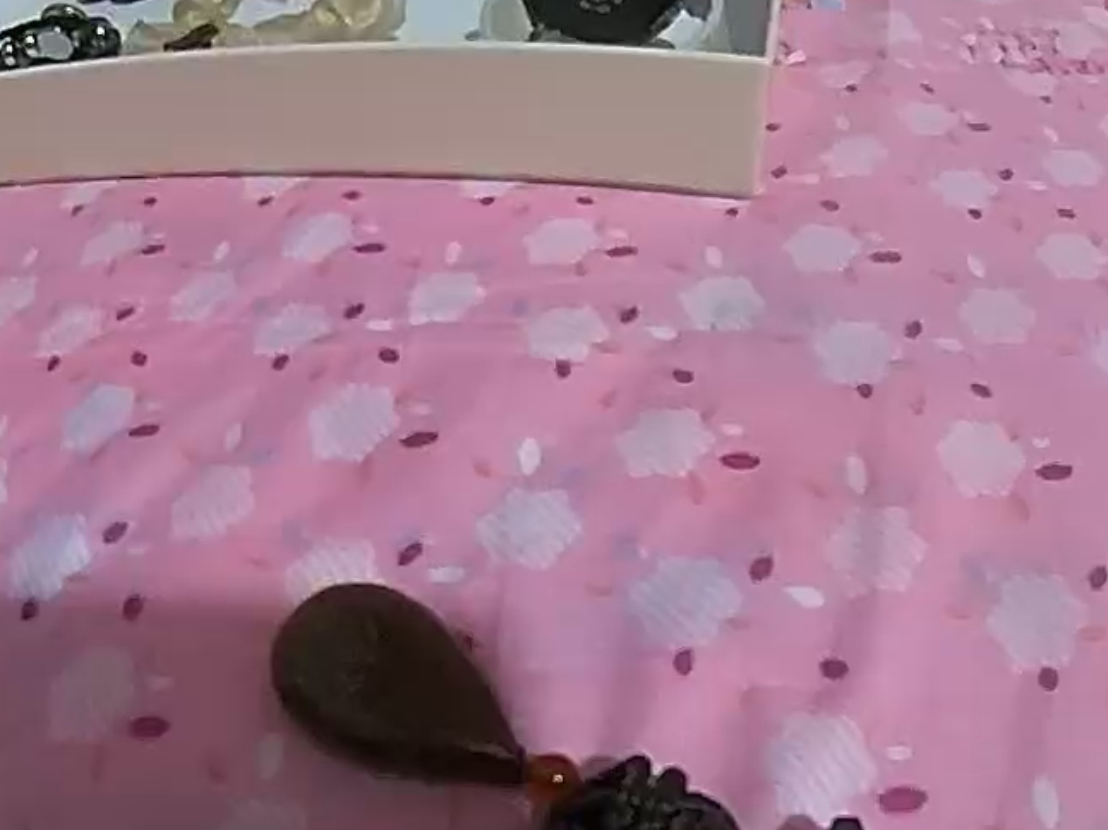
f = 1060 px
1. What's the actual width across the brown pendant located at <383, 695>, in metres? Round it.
around 0.02 m
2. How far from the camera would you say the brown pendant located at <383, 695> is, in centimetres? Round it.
around 14 cm
